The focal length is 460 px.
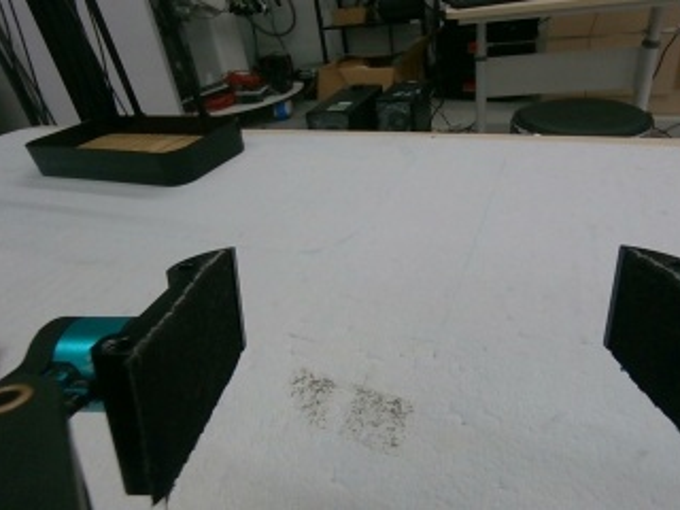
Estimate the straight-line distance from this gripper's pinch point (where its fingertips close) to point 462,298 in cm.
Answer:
11.2

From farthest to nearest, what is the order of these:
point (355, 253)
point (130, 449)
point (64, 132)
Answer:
1. point (64, 132)
2. point (355, 253)
3. point (130, 449)

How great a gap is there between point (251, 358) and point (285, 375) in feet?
0.066

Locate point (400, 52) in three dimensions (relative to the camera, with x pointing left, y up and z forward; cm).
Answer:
(-39.8, 132.0, 297.1)

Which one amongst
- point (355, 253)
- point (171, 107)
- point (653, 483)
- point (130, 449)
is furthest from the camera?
point (171, 107)

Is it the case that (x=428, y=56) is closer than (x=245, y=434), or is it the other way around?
(x=245, y=434)

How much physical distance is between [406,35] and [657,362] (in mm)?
3332

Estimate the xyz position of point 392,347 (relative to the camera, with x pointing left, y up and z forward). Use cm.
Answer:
(-2.2, -3.9, 19.5)

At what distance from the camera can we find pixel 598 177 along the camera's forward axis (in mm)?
297

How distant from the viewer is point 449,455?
0.487 feet

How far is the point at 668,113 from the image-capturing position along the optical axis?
215.9 cm

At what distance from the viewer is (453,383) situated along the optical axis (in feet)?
0.567

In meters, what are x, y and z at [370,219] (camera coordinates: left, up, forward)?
(-0.020, 0.022, 0.296)

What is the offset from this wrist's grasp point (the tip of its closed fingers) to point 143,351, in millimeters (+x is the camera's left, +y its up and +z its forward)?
(45, -7, -45)

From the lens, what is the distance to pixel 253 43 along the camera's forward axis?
3329 millimetres

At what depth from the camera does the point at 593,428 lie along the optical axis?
147 millimetres

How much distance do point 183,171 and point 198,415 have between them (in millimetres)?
343

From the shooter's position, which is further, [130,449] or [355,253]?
[355,253]

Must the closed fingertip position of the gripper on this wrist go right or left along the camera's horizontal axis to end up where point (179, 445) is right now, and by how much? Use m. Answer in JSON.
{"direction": "left", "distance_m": 0.043}

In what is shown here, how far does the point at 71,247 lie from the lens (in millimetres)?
329

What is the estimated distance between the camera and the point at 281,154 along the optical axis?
17.01 inches

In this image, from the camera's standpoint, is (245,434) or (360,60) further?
(360,60)

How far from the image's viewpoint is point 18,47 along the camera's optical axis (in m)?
1.216

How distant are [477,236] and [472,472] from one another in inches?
5.69

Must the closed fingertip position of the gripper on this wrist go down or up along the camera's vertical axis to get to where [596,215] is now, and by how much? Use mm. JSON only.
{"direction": "up", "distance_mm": 29}

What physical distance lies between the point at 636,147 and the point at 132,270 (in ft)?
1.180

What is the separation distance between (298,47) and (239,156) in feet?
10.476
